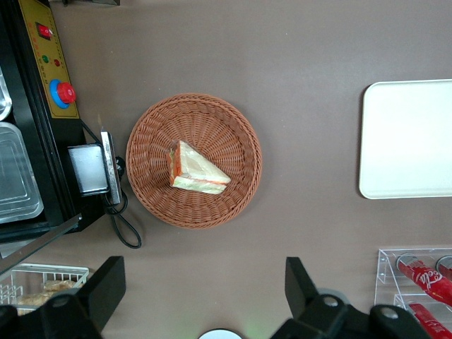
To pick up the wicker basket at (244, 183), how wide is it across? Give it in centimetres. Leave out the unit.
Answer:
28.8
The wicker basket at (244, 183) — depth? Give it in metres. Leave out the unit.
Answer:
0.616
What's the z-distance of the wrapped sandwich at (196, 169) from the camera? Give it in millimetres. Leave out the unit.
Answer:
544
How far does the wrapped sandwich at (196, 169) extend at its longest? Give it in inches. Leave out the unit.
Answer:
5.2
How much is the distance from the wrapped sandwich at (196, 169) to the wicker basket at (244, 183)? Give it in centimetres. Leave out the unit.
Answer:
12.5
